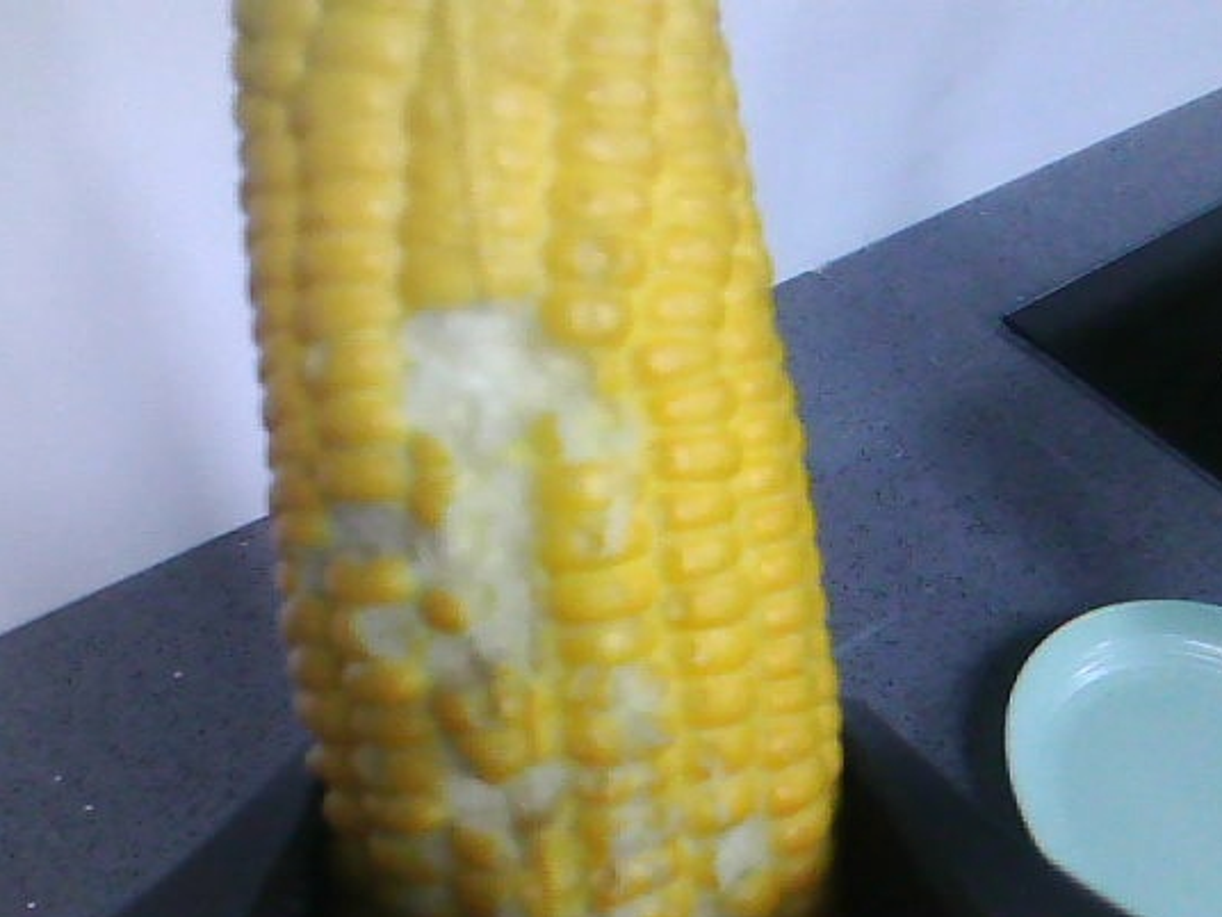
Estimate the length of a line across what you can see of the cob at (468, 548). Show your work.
Real size ~ 4.5 cm
Endpoints: (279, 567), (810, 514)
Apparent size = sqrt((810 - 279)**2 + (567 - 514)**2) = 534 px
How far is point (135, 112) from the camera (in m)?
0.413
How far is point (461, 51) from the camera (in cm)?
8.3
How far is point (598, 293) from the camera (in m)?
0.086
